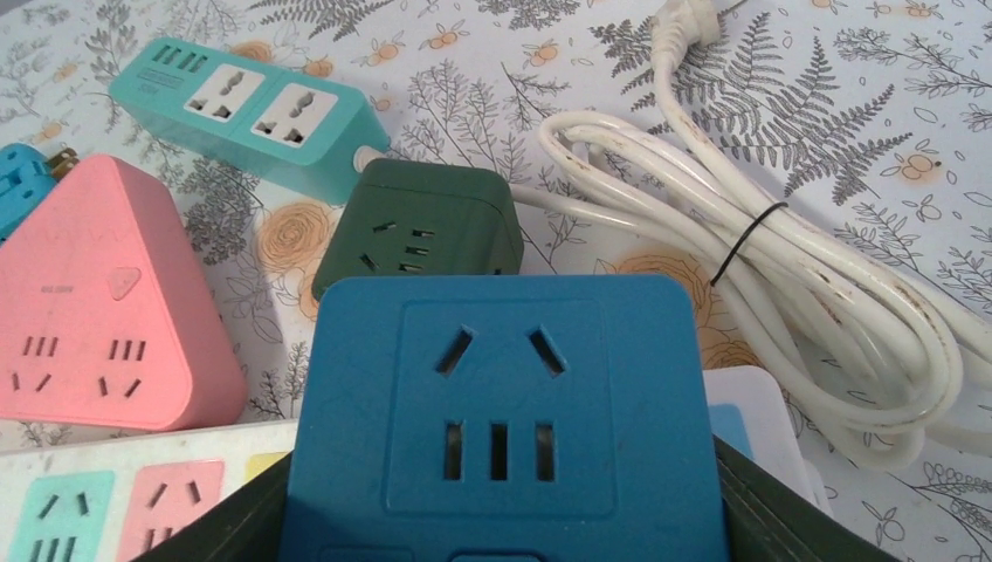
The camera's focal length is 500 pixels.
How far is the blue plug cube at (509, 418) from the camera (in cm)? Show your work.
Physical size ≈ 5.7 cm
Edges: (301, 418), (707, 418)
Apparent size = 707 - 301 = 406 px
Depth = focal length × physical size / apparent size = 500 × 5.7 / 406 = 7.0 cm
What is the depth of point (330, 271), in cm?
16.4
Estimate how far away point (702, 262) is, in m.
0.189
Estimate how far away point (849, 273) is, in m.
0.151
